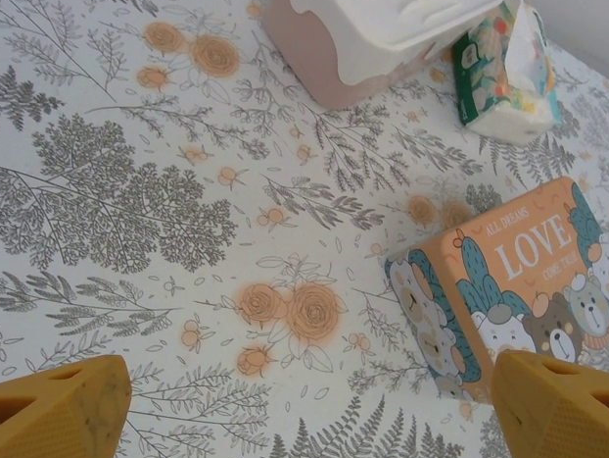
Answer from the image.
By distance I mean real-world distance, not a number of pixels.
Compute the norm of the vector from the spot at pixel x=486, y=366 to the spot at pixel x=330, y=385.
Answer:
4 in.
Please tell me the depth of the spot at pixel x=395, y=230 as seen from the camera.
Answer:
13 in.
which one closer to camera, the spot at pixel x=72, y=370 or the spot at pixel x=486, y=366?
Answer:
The spot at pixel x=72, y=370.
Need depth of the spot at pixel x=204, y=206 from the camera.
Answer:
11 in.
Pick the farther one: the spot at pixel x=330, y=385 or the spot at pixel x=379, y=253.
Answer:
The spot at pixel x=379, y=253.
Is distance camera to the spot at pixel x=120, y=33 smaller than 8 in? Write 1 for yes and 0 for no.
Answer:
0
